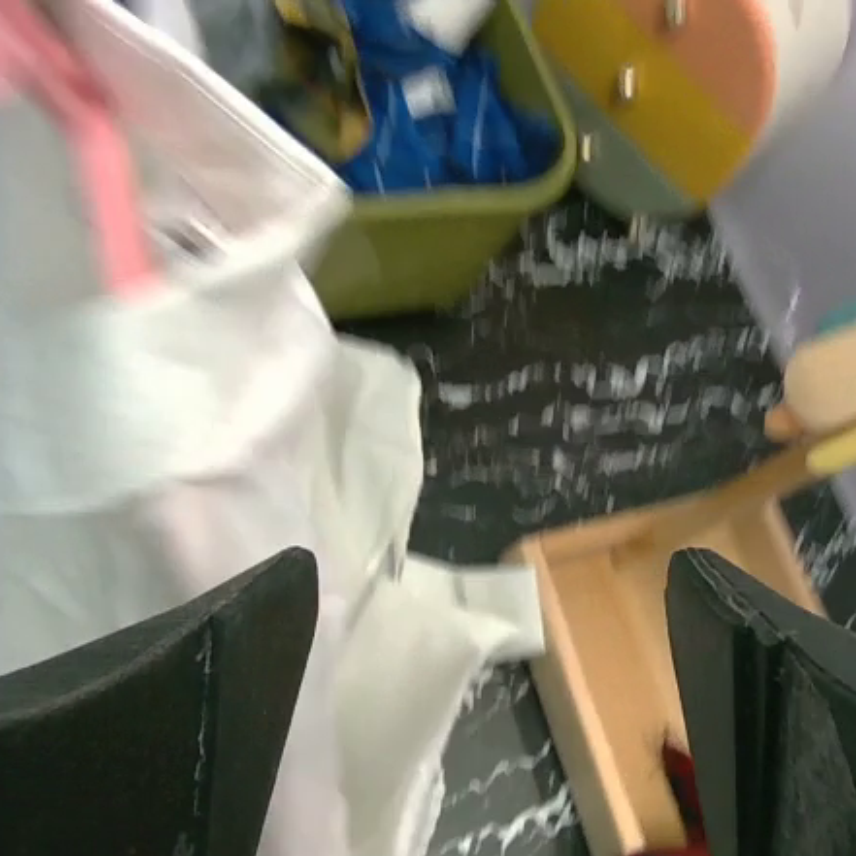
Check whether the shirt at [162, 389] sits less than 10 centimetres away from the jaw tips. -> Yes.
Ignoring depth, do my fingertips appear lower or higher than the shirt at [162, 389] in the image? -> Lower.
